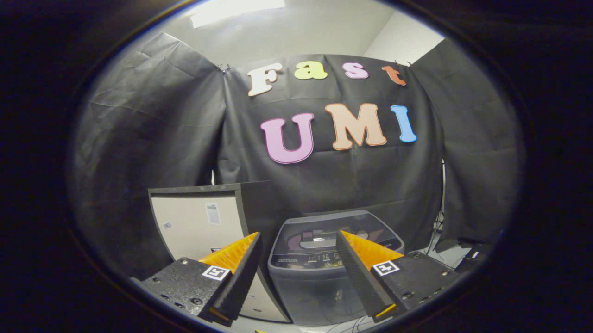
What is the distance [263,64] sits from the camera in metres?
0.833

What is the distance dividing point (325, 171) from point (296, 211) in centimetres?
28.7

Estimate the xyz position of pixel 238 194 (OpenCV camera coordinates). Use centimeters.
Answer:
(-12.4, 5.1, 28.9)

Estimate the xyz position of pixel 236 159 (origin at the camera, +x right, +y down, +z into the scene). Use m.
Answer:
(-0.352, -0.083, 0.798)

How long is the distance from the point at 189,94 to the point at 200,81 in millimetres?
166

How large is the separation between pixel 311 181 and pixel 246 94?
0.762 m

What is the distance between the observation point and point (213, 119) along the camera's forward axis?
2.410ft

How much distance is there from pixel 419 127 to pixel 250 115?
43.27 inches

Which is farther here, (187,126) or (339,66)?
(339,66)

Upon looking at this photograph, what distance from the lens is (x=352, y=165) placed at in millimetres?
760

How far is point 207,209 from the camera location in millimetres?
297

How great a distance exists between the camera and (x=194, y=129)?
0.648m

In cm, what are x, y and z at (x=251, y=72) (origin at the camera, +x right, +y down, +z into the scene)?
(-34.5, -82.6, 82.4)

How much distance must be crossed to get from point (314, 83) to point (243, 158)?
685 mm

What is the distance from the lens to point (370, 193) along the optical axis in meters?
0.751

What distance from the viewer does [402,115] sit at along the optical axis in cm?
74.8

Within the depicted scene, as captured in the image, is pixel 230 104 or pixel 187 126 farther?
pixel 230 104

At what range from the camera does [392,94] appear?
75.5cm

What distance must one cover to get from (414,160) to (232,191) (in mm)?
961

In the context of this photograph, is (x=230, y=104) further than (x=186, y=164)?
Yes

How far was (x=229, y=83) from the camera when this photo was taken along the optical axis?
82.6 cm
